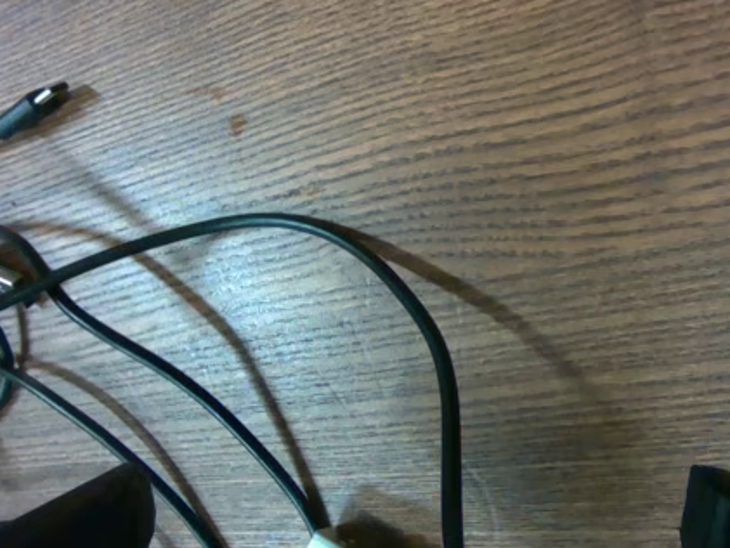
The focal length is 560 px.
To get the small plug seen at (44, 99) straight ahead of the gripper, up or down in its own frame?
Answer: up
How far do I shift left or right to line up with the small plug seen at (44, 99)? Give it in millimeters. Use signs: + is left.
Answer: 108
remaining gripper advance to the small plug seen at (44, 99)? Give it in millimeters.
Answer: 91
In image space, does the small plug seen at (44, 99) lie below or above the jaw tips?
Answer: above
